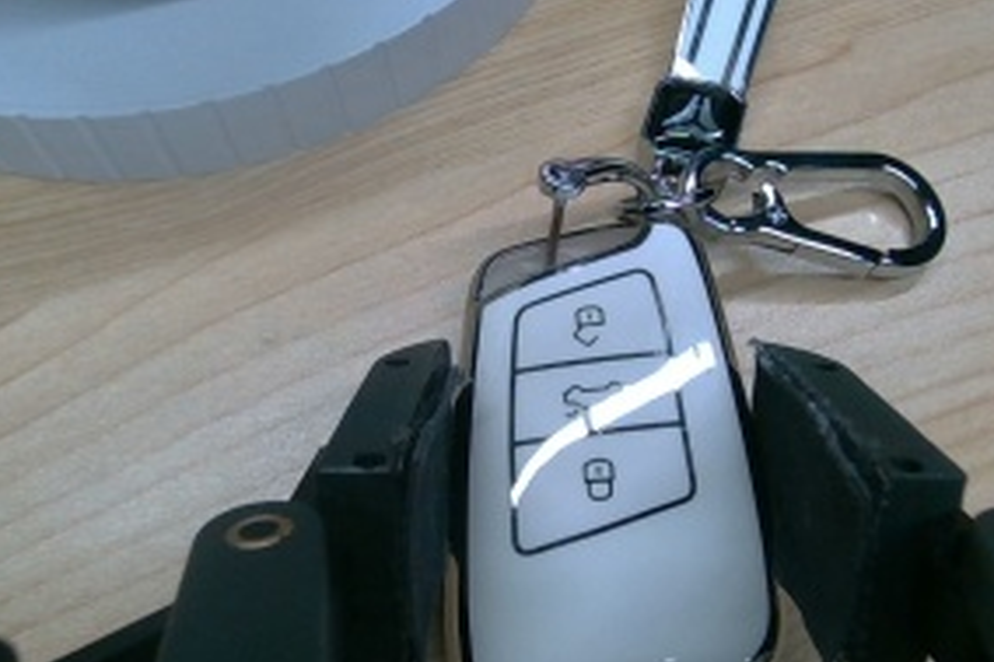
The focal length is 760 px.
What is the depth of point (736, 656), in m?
0.07
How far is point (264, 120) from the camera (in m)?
0.13
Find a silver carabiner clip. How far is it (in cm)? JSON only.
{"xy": [778, 176], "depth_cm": 12.0}
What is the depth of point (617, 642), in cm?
7.7
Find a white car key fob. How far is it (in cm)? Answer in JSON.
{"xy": [614, 597], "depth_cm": 7.9}
